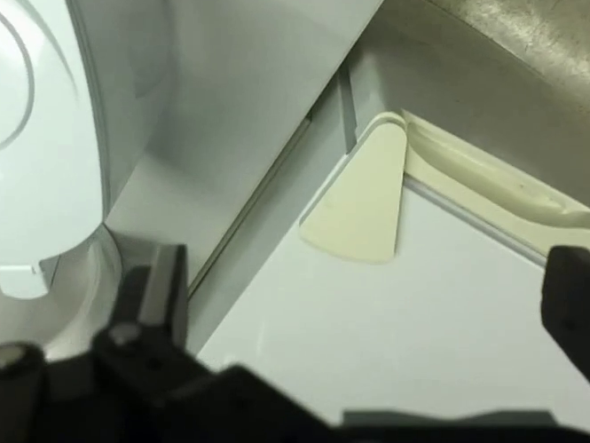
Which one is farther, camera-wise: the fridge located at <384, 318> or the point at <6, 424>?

the fridge located at <384, 318>

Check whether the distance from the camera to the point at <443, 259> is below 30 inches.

yes

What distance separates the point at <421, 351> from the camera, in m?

0.556 metres

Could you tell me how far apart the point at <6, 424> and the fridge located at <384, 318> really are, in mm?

471 millimetres

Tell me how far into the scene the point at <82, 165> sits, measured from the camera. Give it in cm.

35.5 centimetres

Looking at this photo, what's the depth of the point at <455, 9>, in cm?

133.1 centimetres

